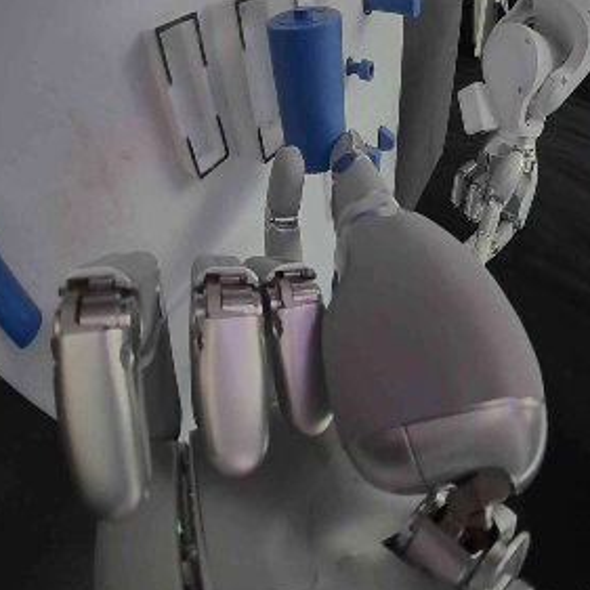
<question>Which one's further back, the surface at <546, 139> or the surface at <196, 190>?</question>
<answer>the surface at <546, 139></answer>
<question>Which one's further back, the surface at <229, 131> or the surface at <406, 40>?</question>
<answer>the surface at <406, 40></answer>
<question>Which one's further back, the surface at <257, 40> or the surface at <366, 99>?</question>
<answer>the surface at <366, 99></answer>
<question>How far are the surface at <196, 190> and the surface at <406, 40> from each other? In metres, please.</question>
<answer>0.287 m</answer>
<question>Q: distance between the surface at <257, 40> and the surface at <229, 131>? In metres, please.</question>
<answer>0.040 m</answer>
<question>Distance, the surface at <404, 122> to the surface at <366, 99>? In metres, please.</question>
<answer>0.151 m</answer>
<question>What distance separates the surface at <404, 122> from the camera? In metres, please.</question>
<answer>0.334 m</answer>
